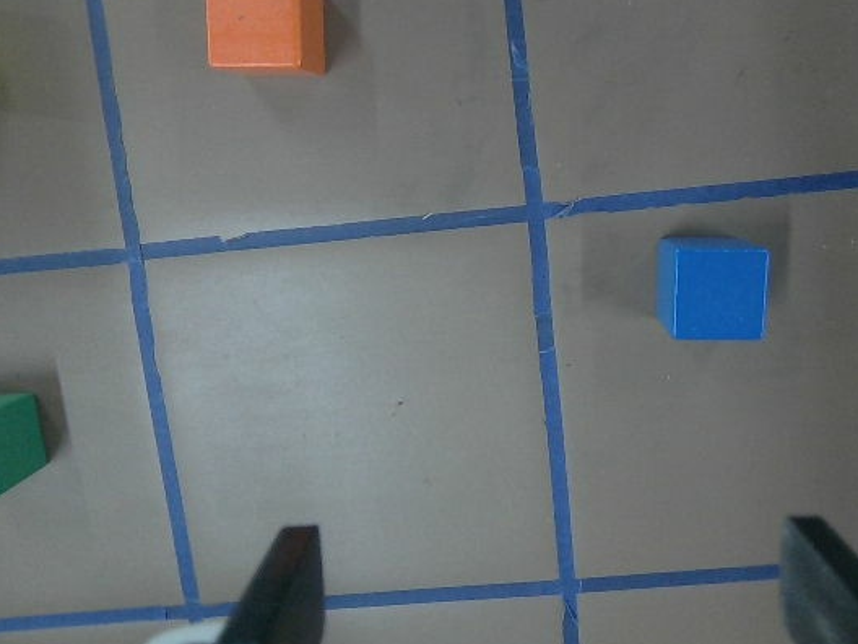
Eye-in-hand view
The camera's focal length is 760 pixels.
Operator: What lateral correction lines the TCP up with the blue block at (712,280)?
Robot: Right 10.3 cm.
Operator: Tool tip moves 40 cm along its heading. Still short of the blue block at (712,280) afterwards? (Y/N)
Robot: N.
